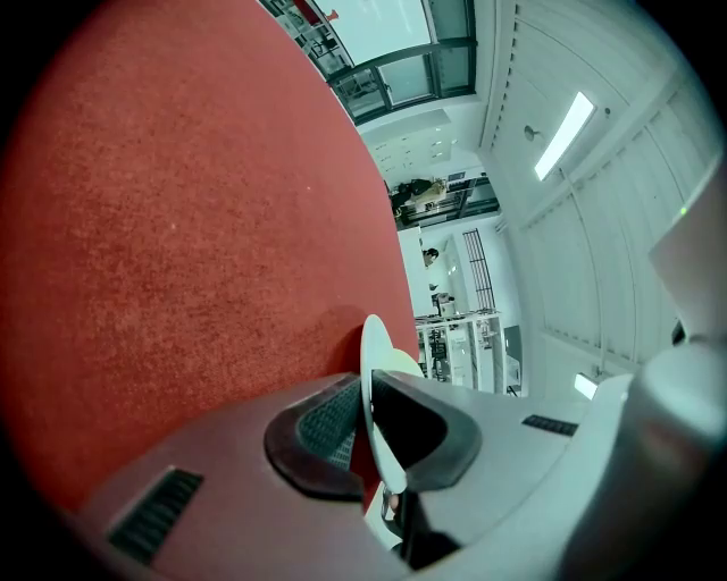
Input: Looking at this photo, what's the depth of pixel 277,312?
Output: 7 cm
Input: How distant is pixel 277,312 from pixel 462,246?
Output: 566 cm
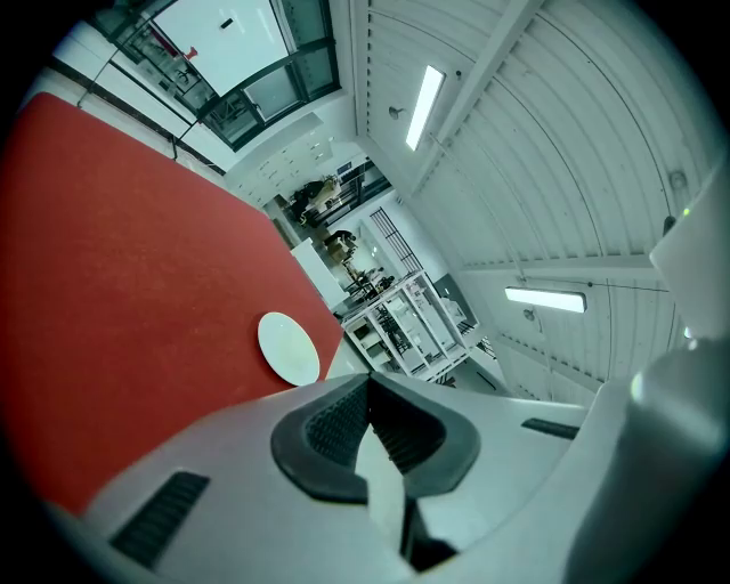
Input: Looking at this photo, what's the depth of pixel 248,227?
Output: 34 cm
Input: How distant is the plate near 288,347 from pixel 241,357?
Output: 8 cm
